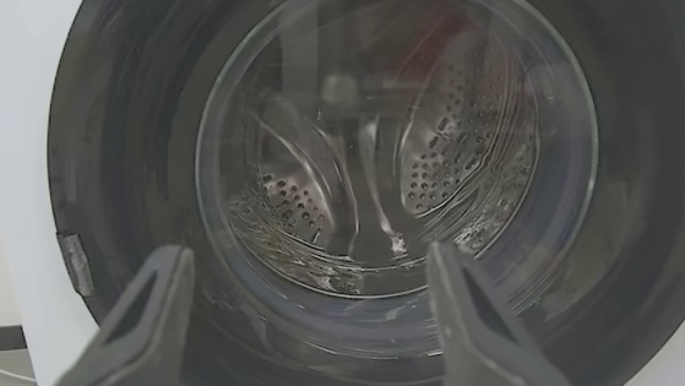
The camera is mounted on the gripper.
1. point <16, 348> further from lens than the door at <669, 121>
Yes
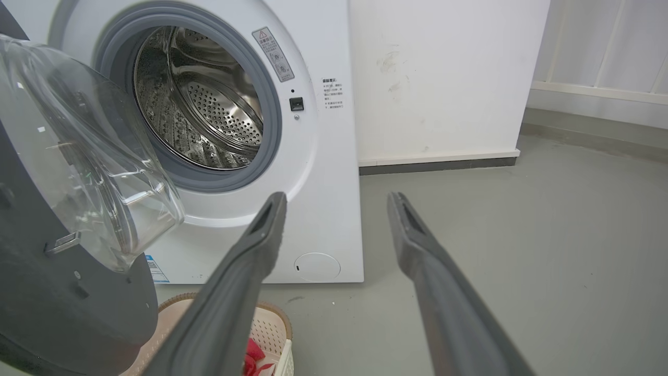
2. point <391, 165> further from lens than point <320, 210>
Yes
